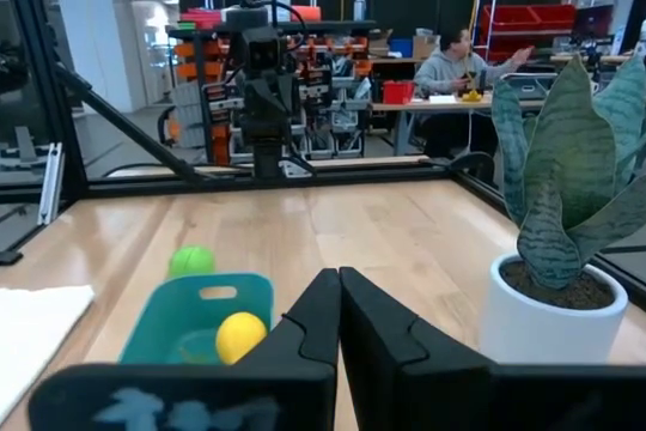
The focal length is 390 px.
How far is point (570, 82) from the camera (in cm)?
20.6
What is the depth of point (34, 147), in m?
3.05
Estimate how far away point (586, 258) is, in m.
0.29
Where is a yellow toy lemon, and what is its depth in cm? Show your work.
Position in the image: (242, 331)
Endpoints: (217, 352), (258, 317)
Span in pixels = sqrt((258 - 217)^2 + (352 - 317)^2) = 54 px
Real span ≈ 4.3 cm
Distance = focal length * real span / span in pixels = 390 * 4.3 / 54 = 31.1 cm
